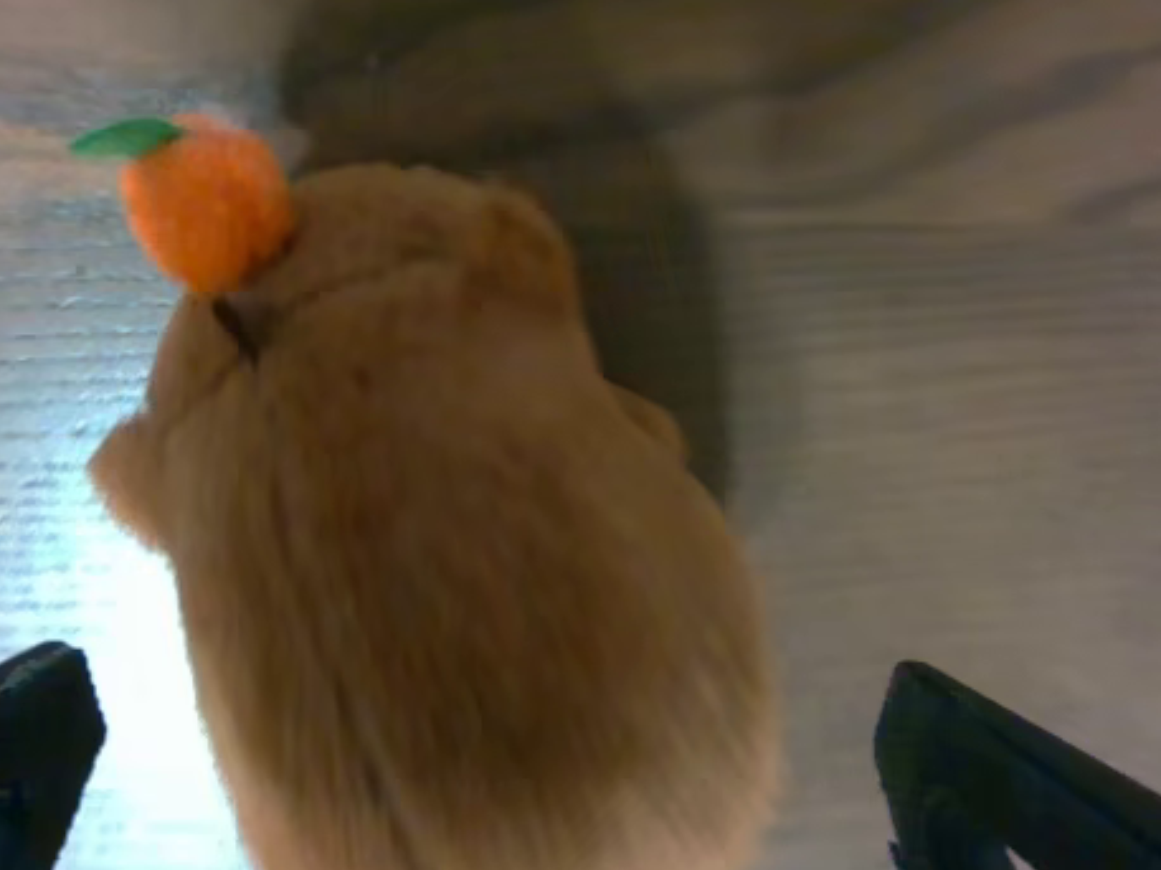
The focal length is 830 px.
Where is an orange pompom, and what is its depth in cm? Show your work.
Position in the image: (204, 173)
Edges: (132, 229), (259, 140)
Size in the image = √((259 − 132)² + (229 − 140)²) = 155 px
True size ≈ 1.9 cm
Depth = focal length × true size / size in the image = 830 × 1.9 / 155 = 10.2 cm
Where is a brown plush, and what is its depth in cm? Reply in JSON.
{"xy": [427, 513], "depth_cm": 9.3}
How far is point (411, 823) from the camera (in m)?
0.087
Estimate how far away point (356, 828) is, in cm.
8.7
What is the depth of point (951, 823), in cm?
8.2
